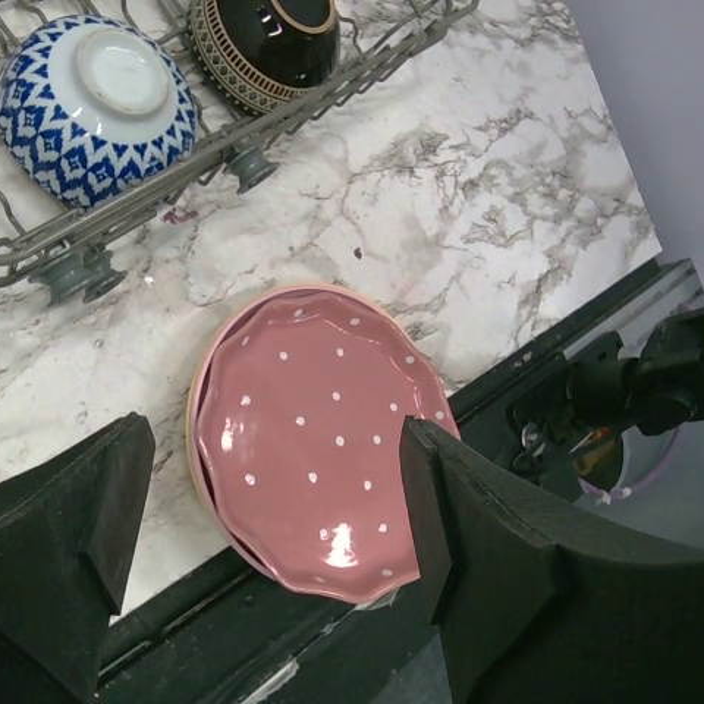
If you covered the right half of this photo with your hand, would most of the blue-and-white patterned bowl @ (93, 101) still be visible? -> Yes.
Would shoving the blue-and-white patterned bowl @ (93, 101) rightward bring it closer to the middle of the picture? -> Yes.
